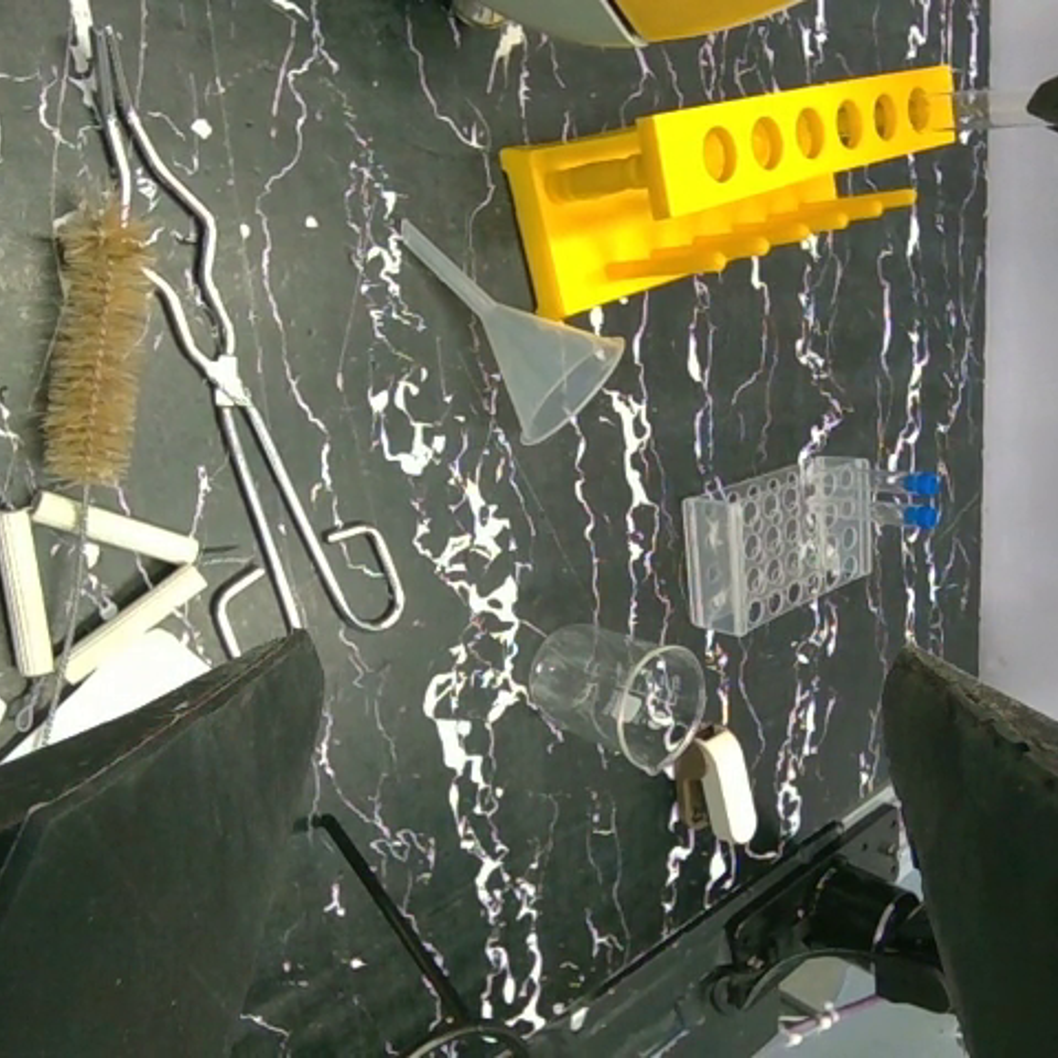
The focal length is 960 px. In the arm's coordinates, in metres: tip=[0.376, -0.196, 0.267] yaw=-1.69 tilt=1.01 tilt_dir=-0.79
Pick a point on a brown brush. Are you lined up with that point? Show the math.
Brown brush: pixel (98, 364)
Spot straight below the gripper: (99, 512)
Gap right in the picture ≈ -0.001 m
Gap up in the picture ≈ 0.048 m
Picture right, in the arm's axes = (cos(yaw), sin(yaw)) = (cos(-1.69), sin(-1.69)) = (-0.119, -0.993)
Picture up, in the arm's axes = (-sin(yaw), cos(yaw)) = (0.993, -0.119)
Move = gap right × picture right + gap up × picture up = -0.001 × (-0.119, -0.993) + 0.048 × (0.993, -0.119) = (0.048, -0.005) m
New position = tip + move = (0.376, -0.196) + (0.048, -0.005) = (0.424, -0.201) m
Distance to move = √(0.048² + (-0.005)²) = 0.048 m
Lined up (within 0.02 m)? 0.048 ≥ 0.02, so no
